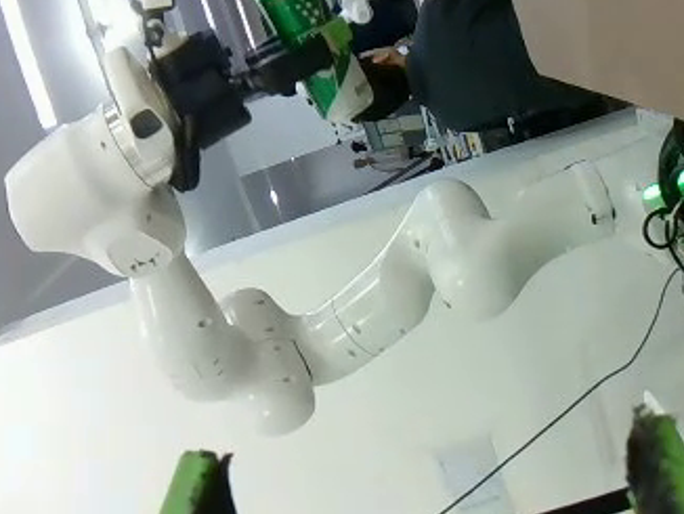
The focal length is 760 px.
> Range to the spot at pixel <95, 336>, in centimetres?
The spot at pixel <95, 336> sits about 212.9 cm away.
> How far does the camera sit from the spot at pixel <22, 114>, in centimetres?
299.7 cm.
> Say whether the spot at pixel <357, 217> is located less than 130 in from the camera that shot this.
Yes
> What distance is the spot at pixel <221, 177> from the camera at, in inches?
229.6 in or so.
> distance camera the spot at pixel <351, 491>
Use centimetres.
I'd estimate 226.2 cm.
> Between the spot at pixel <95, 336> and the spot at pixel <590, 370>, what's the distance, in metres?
About 1.468 m apart.
